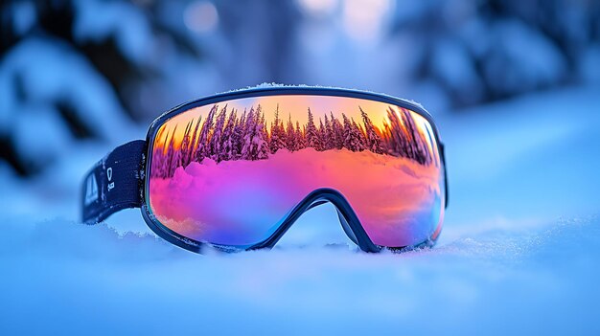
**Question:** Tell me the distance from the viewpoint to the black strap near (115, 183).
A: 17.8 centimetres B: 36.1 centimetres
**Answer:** B: 36.1 centimetres

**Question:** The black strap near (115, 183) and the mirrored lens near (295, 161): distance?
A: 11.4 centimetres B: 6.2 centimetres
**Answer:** A: 11.4 centimetres

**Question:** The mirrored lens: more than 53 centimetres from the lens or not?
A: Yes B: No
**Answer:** B: No

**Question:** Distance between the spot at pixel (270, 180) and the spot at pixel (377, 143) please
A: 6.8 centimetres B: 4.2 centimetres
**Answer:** A: 6.8 centimetres

